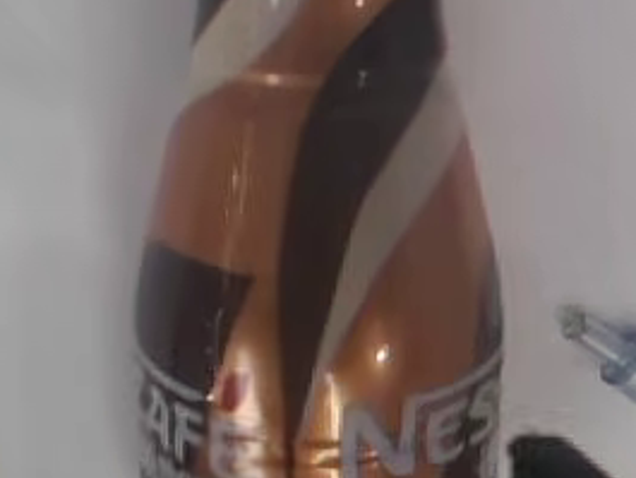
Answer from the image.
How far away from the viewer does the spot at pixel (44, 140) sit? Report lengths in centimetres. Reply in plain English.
The spot at pixel (44, 140) sits 19.9 centimetres from the camera.

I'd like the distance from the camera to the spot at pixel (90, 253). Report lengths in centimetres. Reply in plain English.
From the viewpoint of this photo, the spot at pixel (90, 253) is 20.9 centimetres away.

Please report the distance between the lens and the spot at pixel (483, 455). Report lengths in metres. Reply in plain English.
The spot at pixel (483, 455) is at a depth of 0.180 metres.

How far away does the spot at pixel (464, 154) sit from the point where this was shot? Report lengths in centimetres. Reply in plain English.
The range from the camera to the spot at pixel (464, 154) is 17.1 centimetres.

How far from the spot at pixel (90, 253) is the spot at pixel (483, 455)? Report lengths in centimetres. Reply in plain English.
distance from the spot at pixel (483, 455) to the spot at pixel (90, 253) is roughly 7.8 centimetres

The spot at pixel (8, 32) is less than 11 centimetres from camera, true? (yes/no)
No.

